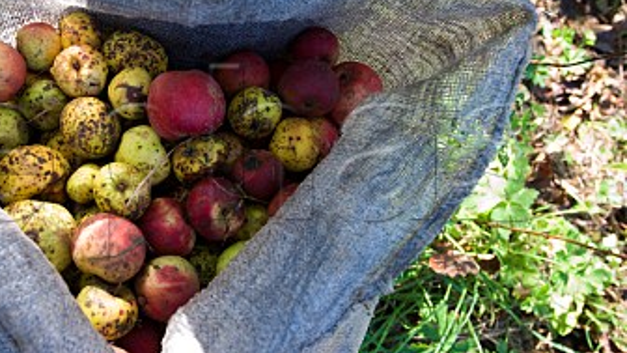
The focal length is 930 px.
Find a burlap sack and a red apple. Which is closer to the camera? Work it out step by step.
Burlap sack: pixel (282, 273), depth ≈ 75.3 cm
Red apple: pixel (185, 105), depth ≈ 83.5 cm
Comparison: 75.3 < 83.5
Closer to the camera: burlap sack
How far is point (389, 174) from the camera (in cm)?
79.2
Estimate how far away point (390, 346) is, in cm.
111.1
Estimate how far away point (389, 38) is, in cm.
90.5
